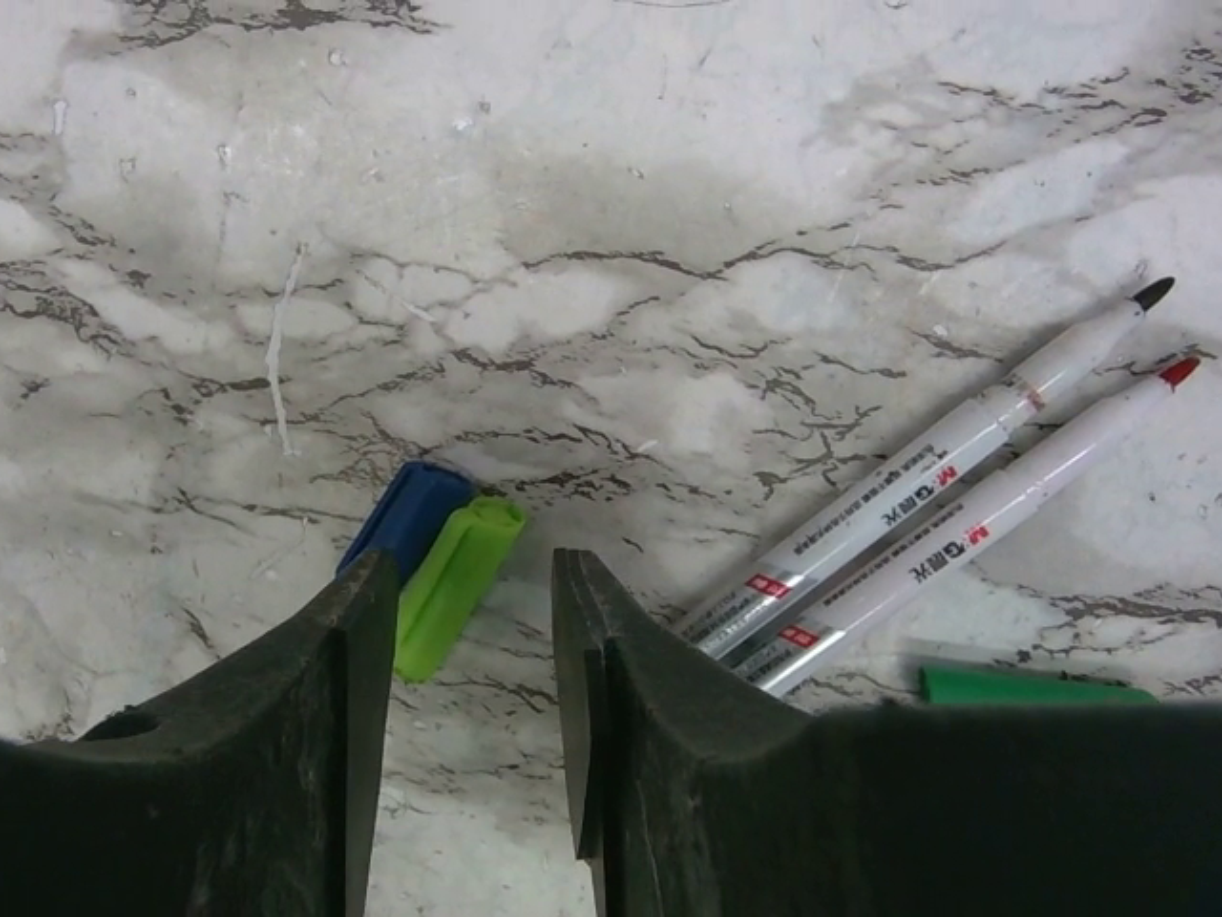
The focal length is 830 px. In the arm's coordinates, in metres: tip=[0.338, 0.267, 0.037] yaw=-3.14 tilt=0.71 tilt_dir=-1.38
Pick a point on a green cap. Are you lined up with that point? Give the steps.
Green cap: at (457, 587)
Where the gripper would land if lowered vertically: (488, 546)
Gap right in the picture ≈ -0.006 m
Gap up in the picture ≈ -0.009 m
Picture right, in the arm's axes = (cos(yaw), sin(yaw)) = (cos(-3.14), sin(-3.14)) = (-1.000, -0.002)
Picture up, in the arm's axes = (-sin(yaw), cos(yaw)) = (0.002, -1.000)
Move = gap right · picture right + gap up · picture up = -0.006 · (-1.000, -0.002) + (-0.009) · (0.002, -1.000) = (0.006, 0.009) m
Goal = tip + move = (0.338, 0.267) + (0.006, 0.009) = (0.344, 0.276) m
Length of the move = √(0.006² + 0.009²) = 0.011 m
Lined up (within 0.02 m)? 0.011 < 0.02, so yes
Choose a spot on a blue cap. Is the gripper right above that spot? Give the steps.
Blue cap: at (401, 516)
Where the gripper would land if lowered vertically: (488, 546)
Gap right in the picture ≈ -0.017 m
Gap up in the picture ≈ 0.005 m
Picture right, in the arm's axes = (cos(yaw), sin(yaw)) = (cos(-3.14), sin(-3.14)) = (-1.000, -0.002)
Picture up, in the arm's axes = (-sin(yaw), cos(yaw)) = (0.002, -1.000)
Move = gap right · picture right + gap up · picture up = -0.017 · (-1.000, -0.002) + 0.005 · (0.002, -1.000) = (0.017, -0.005) m
Goal = tip + move = (0.338, 0.267) + (0.017, -0.005) = (0.355, 0.262) m
Length of the move = √(0.017² + (-0.005)²) = 0.018 m
Lined up (within 0.02 m)? 0.018 < 0.02, so yes
